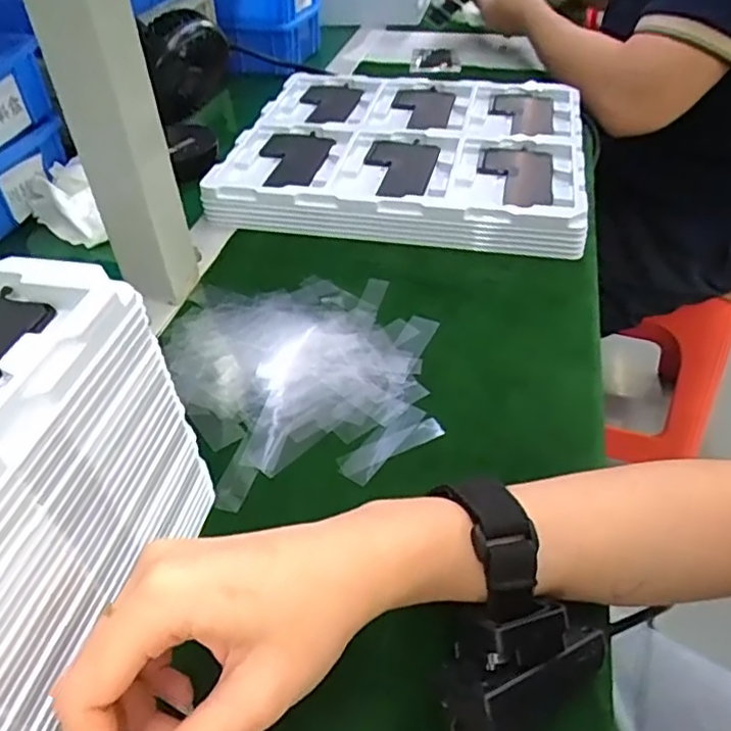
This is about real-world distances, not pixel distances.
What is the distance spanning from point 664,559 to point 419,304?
0.794 ft

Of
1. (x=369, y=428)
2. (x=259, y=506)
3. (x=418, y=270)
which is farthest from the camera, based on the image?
(x=418, y=270)

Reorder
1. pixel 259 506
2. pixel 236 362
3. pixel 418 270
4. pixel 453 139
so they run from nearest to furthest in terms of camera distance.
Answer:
pixel 259 506
pixel 236 362
pixel 418 270
pixel 453 139

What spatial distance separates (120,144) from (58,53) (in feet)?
0.18

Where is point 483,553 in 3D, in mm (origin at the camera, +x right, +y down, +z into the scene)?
(45, 72, 237)

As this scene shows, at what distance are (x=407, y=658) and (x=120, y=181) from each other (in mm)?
324

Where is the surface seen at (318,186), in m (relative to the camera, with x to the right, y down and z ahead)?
(-0.040, -0.149, 0.519)

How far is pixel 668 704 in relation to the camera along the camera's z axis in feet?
1.52

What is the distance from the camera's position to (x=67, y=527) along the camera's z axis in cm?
21.8

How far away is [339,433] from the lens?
14.50 inches

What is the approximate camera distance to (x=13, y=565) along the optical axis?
0.642ft

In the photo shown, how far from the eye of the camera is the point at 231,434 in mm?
369

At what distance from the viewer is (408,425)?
0.37m

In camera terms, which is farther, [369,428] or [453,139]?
[453,139]

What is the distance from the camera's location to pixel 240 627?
195 mm

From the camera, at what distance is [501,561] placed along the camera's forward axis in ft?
0.78

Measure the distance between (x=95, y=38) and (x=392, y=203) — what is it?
0.766 ft

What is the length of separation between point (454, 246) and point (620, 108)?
308 millimetres

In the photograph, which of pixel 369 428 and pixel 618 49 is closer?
pixel 369 428

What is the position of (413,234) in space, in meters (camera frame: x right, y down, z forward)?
(0.039, -0.105, 0.501)

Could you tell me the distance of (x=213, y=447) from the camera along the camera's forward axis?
1.188 feet

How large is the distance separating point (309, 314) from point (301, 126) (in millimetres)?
250

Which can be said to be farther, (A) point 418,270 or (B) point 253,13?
(B) point 253,13
